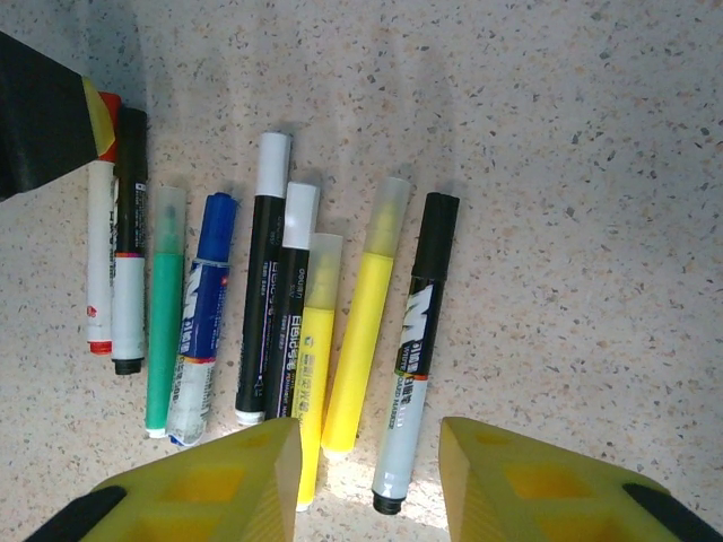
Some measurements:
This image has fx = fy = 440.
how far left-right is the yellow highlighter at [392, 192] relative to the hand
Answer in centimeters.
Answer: Roughly 1.1 cm right.
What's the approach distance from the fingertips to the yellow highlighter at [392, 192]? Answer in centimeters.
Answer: The yellow highlighter at [392, 192] is 12.8 cm ahead.
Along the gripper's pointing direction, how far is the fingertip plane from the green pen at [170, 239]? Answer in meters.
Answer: 0.149 m along the approach axis.
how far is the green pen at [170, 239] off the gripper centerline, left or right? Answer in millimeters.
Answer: Roughly 105 mm left for the green pen at [170, 239].
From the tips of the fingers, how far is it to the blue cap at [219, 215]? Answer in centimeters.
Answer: Roughly 16.1 cm.
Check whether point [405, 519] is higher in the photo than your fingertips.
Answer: No.
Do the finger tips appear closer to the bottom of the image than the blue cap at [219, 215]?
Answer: Yes.
